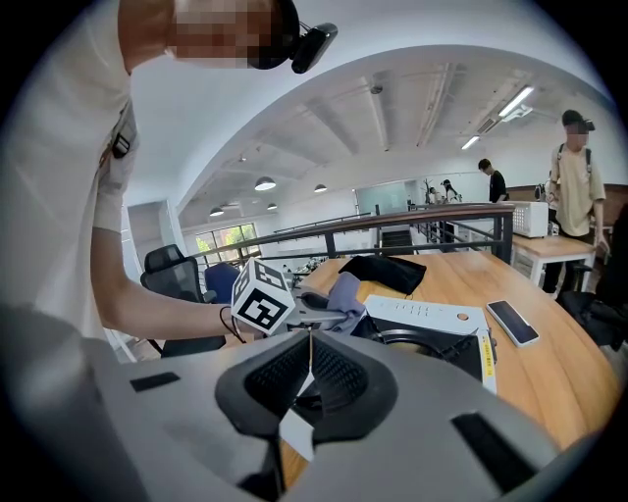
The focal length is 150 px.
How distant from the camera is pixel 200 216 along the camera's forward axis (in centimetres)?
452.1

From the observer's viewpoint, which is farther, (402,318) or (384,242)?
(384,242)

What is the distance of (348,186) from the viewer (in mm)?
5484

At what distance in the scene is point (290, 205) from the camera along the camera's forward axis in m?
6.46

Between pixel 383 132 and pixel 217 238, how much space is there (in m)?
6.87

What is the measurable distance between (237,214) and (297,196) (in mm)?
2651

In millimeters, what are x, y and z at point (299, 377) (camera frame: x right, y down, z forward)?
(-11, 91, 91)

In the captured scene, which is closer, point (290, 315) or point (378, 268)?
point (290, 315)

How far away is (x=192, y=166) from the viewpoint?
67.48 inches

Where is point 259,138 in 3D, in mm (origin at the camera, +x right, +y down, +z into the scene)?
(-1353, -2838, 2920)

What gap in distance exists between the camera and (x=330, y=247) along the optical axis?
113.3 cm

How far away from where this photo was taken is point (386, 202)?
5.41 m

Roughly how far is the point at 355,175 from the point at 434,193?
114.22 inches

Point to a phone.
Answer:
(513,322)

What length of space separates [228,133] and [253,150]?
8.608 feet

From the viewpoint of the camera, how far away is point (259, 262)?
0.22m

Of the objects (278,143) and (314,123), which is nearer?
(314,123)

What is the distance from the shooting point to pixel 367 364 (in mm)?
62
